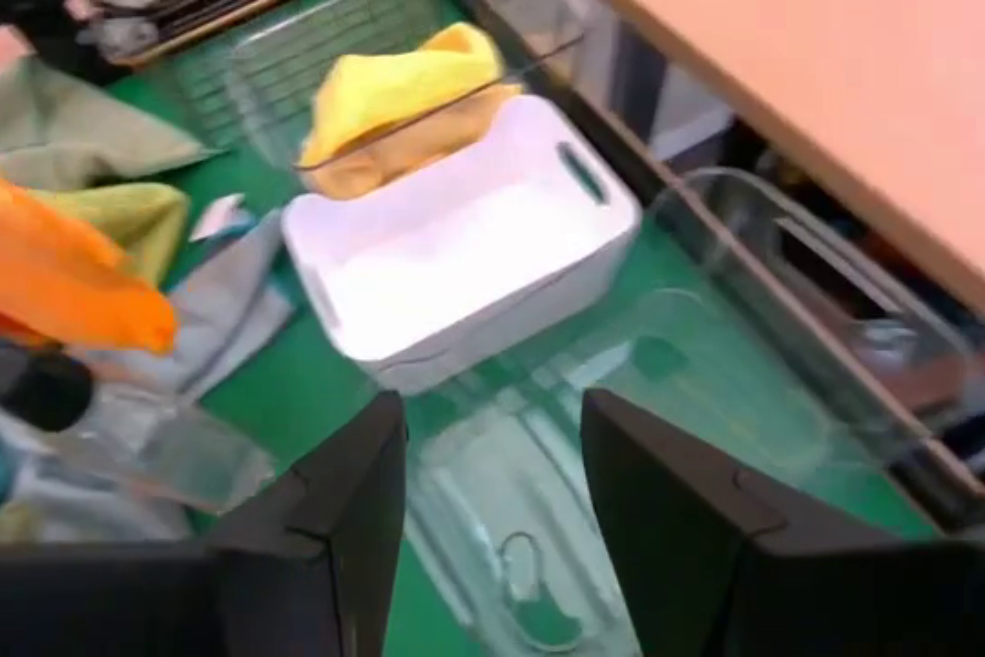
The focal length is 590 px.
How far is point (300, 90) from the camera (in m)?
0.56
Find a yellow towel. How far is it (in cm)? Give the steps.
Position in the image: (382, 90)
Opposite edges: (305, 147), (498, 57)
Apparent size = √((498 − 305)² + (147 − 57)²) = 213 px
True size ≈ 15.0 cm
Depth = focal length × true size / apparent size = 590 × 15.0 / 213 = 41.5 cm
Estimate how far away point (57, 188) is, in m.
0.51
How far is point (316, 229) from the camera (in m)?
0.39
